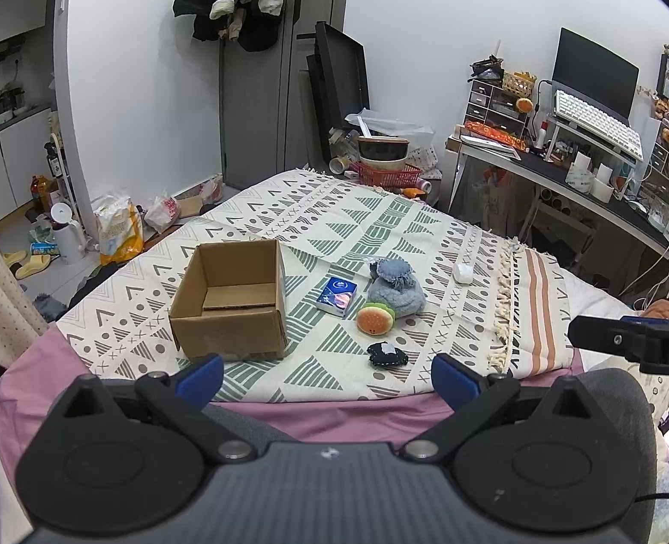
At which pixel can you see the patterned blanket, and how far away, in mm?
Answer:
column 375, row 225, 816 mm
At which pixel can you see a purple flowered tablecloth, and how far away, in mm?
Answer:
There isn't a purple flowered tablecloth in this view.
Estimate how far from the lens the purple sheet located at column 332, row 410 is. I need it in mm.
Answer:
408 mm
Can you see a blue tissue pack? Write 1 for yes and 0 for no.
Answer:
1
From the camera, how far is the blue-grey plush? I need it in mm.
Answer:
533 mm
